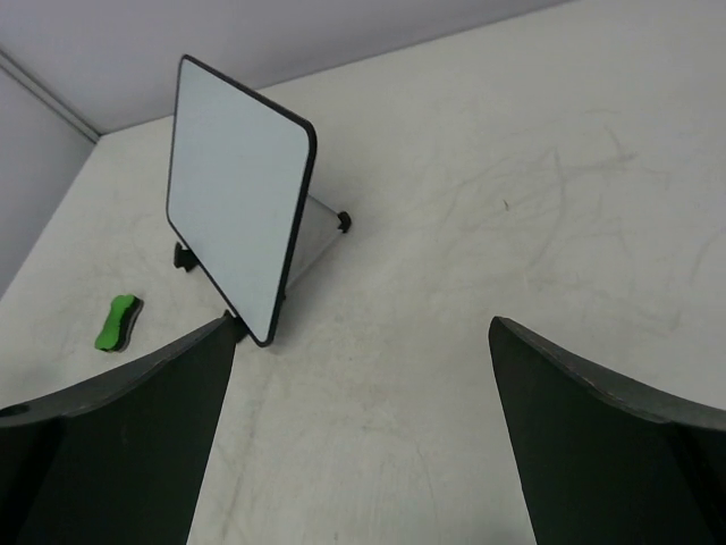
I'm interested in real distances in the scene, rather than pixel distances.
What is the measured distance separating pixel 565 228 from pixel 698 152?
120 millimetres

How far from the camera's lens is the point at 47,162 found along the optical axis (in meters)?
0.840

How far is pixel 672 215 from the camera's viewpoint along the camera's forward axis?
0.343 m

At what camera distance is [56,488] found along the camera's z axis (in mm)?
65

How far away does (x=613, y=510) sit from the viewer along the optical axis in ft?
0.253

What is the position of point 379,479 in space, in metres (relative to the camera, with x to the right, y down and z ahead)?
(0.012, 0.154, 0.337)

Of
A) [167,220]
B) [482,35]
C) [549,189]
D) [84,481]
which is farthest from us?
[167,220]

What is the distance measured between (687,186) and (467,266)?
18.2cm

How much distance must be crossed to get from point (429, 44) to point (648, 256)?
0.409 m

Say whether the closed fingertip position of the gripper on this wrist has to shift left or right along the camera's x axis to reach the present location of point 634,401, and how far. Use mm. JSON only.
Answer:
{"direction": "right", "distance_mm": 51}

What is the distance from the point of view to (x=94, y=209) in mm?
750

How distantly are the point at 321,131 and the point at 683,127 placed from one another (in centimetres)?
39.7

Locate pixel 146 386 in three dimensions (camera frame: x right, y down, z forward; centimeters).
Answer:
(-4.5, 2.2, 9.1)

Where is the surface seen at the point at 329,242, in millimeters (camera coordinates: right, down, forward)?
(-37, -39, 475)

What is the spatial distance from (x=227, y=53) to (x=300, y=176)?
1.504 feet

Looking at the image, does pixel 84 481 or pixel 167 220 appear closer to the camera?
pixel 84 481

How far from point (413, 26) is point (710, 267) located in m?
0.458

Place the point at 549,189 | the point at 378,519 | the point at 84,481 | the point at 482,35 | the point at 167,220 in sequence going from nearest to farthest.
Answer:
1. the point at 84,481
2. the point at 378,519
3. the point at 549,189
4. the point at 482,35
5. the point at 167,220

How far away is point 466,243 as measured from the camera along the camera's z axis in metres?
0.407

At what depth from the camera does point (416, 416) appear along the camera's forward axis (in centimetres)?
34.9

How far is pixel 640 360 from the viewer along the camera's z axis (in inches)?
11.95

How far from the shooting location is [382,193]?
0.481 metres

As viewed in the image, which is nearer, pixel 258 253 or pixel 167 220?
pixel 258 253

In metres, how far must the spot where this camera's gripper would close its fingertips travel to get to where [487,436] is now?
0.217

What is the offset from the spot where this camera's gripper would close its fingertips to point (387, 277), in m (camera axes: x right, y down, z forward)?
(0.024, -0.019, 0.276)

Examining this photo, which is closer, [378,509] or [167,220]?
[378,509]

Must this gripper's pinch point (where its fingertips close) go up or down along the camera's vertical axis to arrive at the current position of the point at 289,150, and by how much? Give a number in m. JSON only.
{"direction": "up", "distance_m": 0.119}
